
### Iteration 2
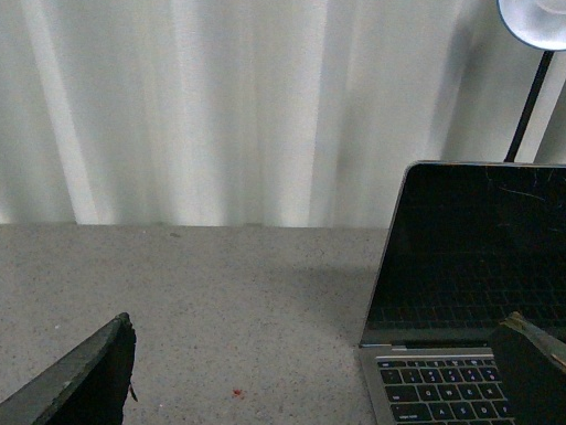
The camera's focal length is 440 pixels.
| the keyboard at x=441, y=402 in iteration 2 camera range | 370 millimetres. |

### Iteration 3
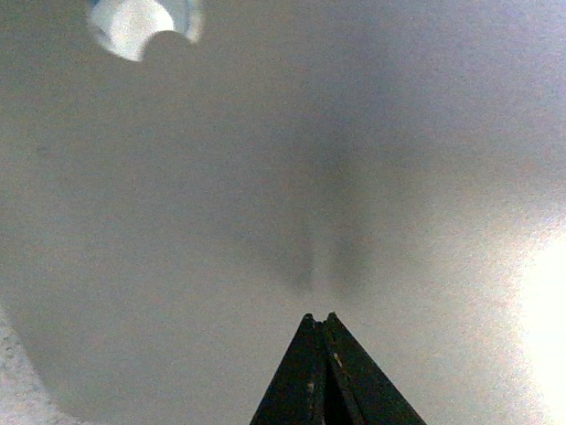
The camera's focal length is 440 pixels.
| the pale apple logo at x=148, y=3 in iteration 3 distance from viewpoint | 98 millimetres. |
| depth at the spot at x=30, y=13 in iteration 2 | 476 millimetres. |
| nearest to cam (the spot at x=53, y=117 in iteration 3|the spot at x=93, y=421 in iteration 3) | The spot at x=53, y=117 in iteration 3. |
